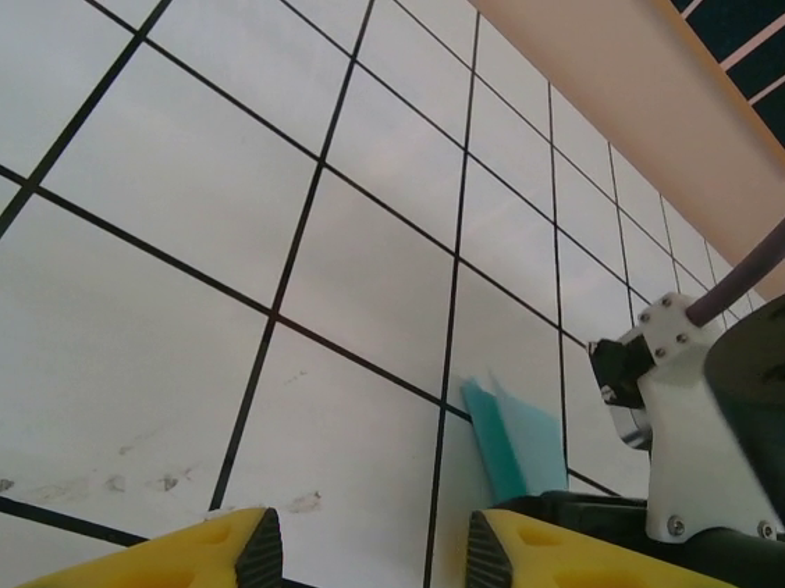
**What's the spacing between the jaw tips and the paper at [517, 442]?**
Looks like 9 in.

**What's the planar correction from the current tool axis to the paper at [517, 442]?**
It's 3 in to the right and 5 in down.

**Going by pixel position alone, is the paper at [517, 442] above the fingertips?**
Yes.

